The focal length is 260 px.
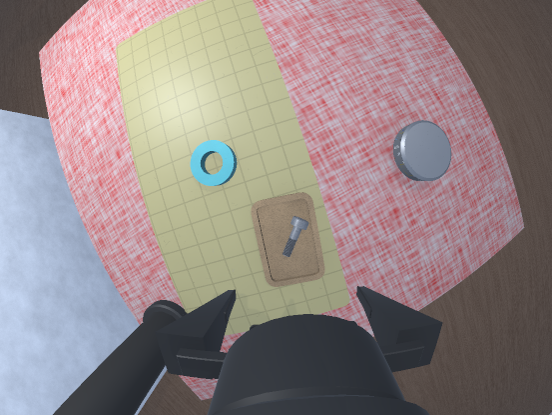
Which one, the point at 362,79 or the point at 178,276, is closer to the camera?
the point at 362,79

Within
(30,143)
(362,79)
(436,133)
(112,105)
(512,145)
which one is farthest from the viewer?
(512,145)

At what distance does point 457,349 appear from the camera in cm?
111.8

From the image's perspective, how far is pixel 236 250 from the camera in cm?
36.1

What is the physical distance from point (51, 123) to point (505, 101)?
76.46 inches

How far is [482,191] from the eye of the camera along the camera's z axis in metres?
0.329

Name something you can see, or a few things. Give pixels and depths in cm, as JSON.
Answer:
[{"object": "tray", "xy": [276, 237], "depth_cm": 35.2}, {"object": "can", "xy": [422, 151], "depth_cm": 29.8}]

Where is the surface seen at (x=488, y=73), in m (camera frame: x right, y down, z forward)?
(1.208, -0.778, 0.962)

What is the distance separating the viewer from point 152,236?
369mm

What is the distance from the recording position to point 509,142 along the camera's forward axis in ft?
3.253

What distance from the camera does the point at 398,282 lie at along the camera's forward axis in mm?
351

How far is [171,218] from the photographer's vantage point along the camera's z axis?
363mm

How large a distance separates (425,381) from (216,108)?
179.2 centimetres

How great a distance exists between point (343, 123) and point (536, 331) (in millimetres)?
2332

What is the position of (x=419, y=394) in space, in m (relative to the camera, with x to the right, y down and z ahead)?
(0.931, 1.208, 1.161)

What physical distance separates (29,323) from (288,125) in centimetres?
63.3

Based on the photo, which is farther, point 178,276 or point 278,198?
point 178,276

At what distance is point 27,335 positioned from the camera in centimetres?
29.3
